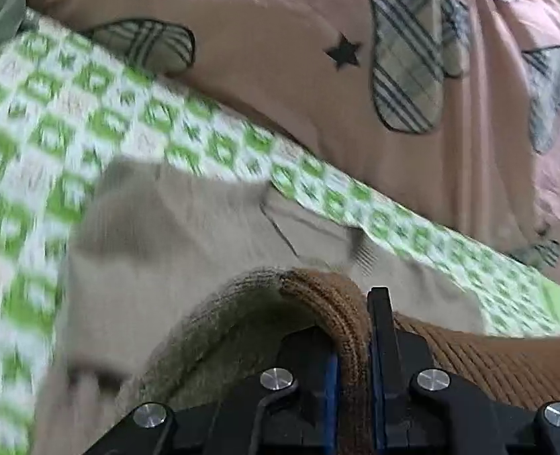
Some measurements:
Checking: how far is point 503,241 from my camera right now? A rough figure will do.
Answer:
Roughly 0.69 m.
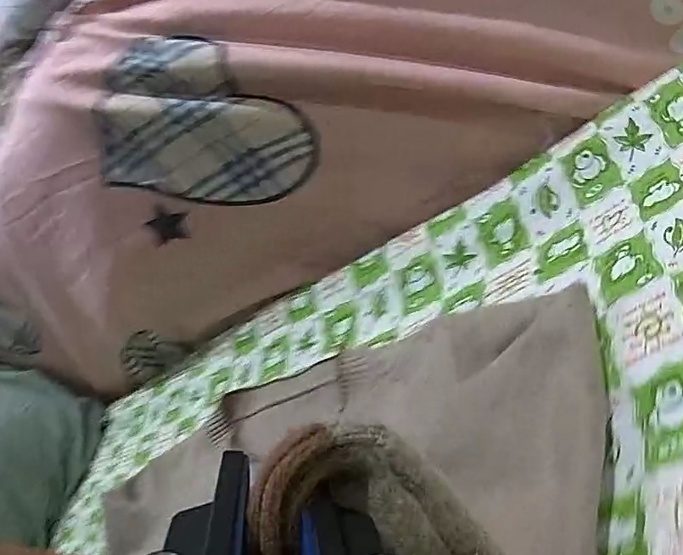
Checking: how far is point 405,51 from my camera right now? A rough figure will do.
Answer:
Roughly 0.36 m.
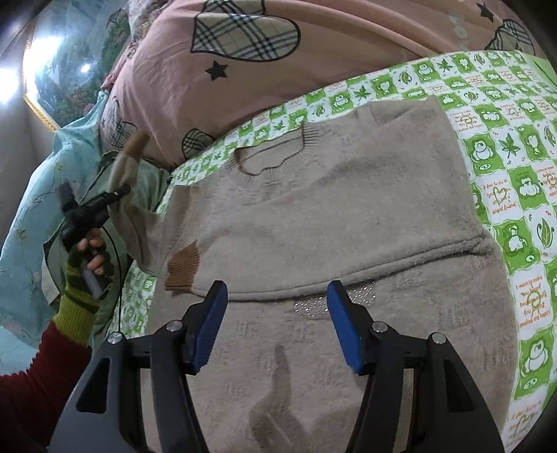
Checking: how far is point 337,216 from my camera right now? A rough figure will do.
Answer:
Roughly 0.20 m.
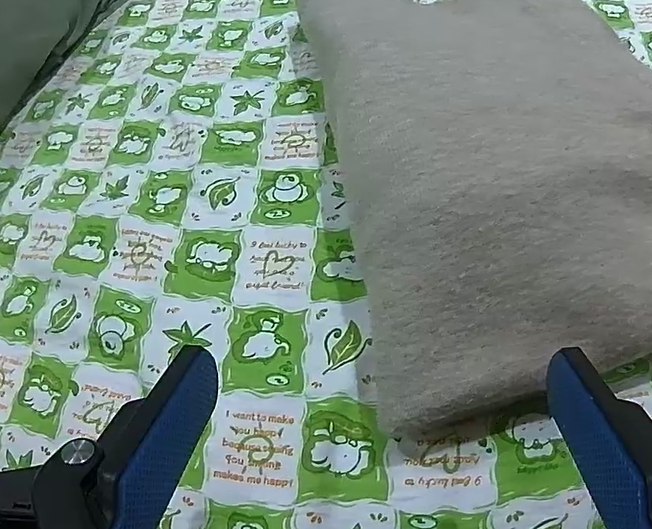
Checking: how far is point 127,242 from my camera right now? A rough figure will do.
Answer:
Roughly 0.27 m.
